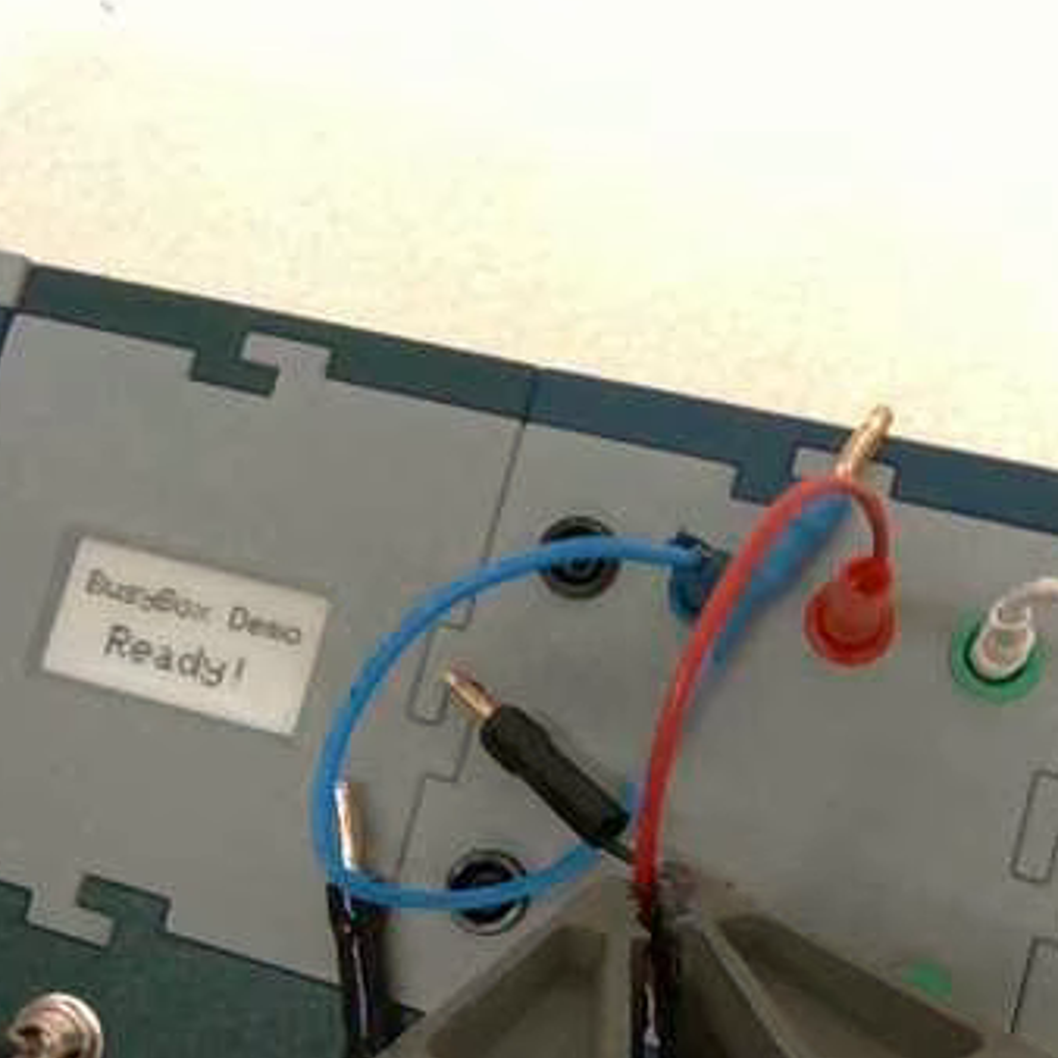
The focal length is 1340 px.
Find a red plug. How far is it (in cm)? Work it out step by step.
Pixel: (846, 611)
Opposite edges: (849, 561), (849, 665)
Apparent span = 665 - 561 = 104 px
True span ≈ 1.7 cm
Depth = focal length × true span / apparent span = 1340 × 1.7 / 104 = 21.9 cm
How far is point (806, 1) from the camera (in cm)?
31.8
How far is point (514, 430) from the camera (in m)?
0.226
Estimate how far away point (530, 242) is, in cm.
32.1
